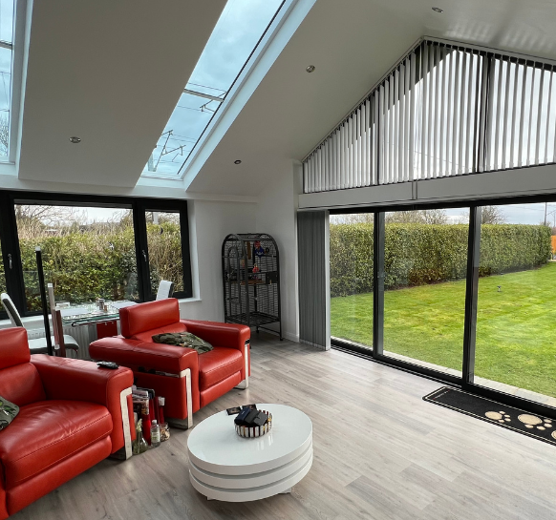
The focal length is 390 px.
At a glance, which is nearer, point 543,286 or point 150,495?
point 150,495

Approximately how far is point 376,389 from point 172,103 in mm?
3383

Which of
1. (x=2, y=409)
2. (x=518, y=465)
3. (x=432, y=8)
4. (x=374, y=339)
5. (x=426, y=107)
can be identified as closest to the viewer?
(x=2, y=409)

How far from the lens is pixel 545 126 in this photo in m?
3.18

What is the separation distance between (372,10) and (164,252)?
373cm

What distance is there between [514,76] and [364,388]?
299 centimetres

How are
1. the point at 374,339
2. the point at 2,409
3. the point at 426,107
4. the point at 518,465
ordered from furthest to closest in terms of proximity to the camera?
the point at 374,339
the point at 426,107
the point at 518,465
the point at 2,409

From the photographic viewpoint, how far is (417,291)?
4.39 meters

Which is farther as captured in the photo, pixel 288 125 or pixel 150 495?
pixel 288 125

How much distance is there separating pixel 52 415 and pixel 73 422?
16 centimetres

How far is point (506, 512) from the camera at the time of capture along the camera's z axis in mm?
2164

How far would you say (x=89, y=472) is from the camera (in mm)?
2500

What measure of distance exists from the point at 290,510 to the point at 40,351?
2.94 meters

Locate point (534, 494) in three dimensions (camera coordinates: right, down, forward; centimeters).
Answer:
(153, 142, 232)

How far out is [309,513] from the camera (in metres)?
2.13

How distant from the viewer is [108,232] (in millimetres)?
4968

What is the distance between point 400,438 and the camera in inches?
116

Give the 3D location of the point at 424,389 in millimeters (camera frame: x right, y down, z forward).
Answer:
(1449, 1304, 3863)

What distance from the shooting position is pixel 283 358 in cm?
486

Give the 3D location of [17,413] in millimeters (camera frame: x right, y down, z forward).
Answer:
(-1676, 991, 2328)

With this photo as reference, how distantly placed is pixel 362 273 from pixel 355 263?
0.53 ft

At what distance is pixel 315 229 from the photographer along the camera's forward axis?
17.1 feet

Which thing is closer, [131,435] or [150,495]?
[150,495]
